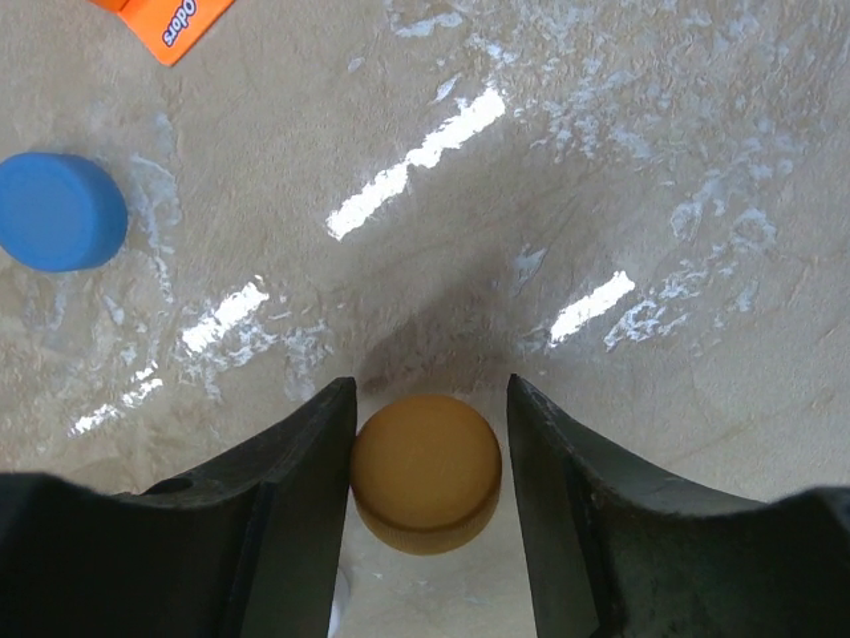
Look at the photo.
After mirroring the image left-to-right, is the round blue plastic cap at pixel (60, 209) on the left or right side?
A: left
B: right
B
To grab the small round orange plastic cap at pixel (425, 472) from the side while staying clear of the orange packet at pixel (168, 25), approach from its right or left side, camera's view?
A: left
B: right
B
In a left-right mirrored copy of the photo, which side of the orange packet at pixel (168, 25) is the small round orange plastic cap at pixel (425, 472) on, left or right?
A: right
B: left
B
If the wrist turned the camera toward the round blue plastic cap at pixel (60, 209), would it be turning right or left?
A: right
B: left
B
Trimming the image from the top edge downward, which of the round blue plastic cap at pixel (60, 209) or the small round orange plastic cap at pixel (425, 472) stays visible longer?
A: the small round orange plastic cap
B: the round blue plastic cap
A
